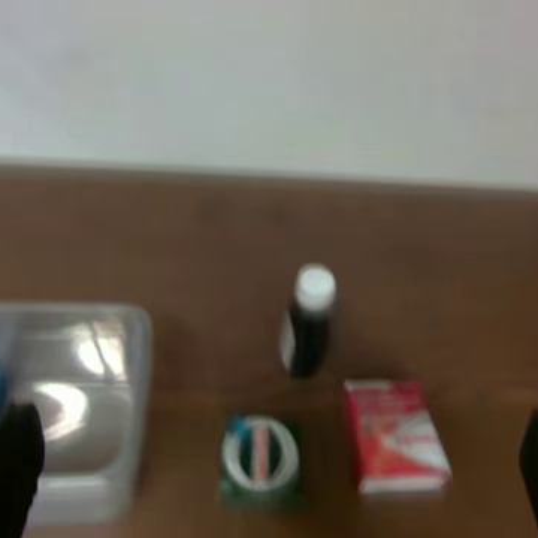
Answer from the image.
**Question:** Across the image, toward the dark bottle, which way does the red box at (402, 462) need to go? Left or right?
**Answer:** left

**Question:** To bring the dark bottle to the container at (67, 350), should the robot move it toward the left or the right side of the image?
**Answer:** left

**Question:** The red box at (402, 462) doesn't move. Which direction in the frame, up or down, does the dark bottle have to travel to reach it?
**Answer:** down

